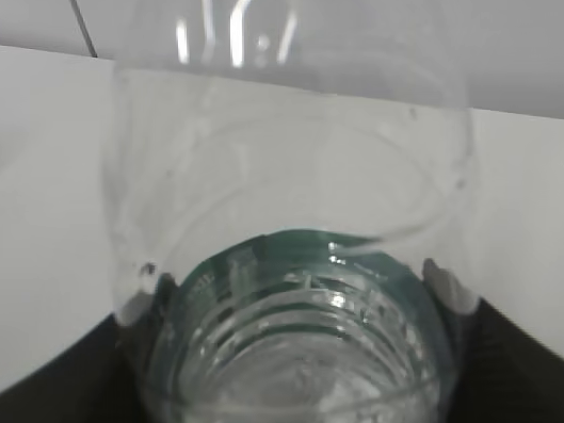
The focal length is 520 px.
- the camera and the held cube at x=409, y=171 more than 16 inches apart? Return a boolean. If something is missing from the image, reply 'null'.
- null
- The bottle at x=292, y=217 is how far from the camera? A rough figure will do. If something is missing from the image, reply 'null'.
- 10 inches
